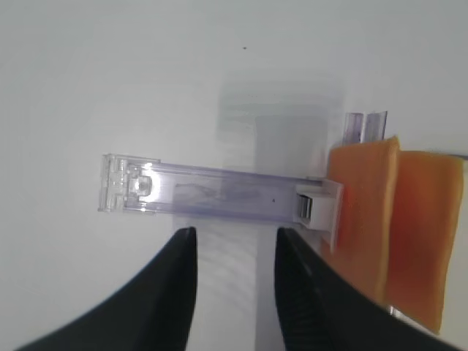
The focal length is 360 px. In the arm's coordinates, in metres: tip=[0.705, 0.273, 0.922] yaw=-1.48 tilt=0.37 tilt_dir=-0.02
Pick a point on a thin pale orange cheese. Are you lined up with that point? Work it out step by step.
Thin pale orange cheese: at (429, 184)
Spot straight below the gripper: (226, 197)
Error right in the image ≈ 0.098 m
Error up in the image ≈ 0.014 m
Image right, in the arm's axes = (cos(yaw), sin(yaw)) = (cos(-1.48), sin(-1.48)) = (0.091, -0.996)
Image up, in the arm's axes = (-sin(yaw), cos(yaw)) = (0.996, 0.091)
Move = error right * image right + error up * image up = 0.098 * (0.091, -0.996) + 0.014 * (0.996, 0.091) = (0.023, -0.096) m
Target = tip + move = (0.705, 0.273) + (0.023, -0.096) = (0.728, 0.177) m
Distance to move = sqrt(0.023^2 + (-0.096)^2) = 0.099 m
Lined up (within 0.02 m)? 0.099 >= 0.02, so no
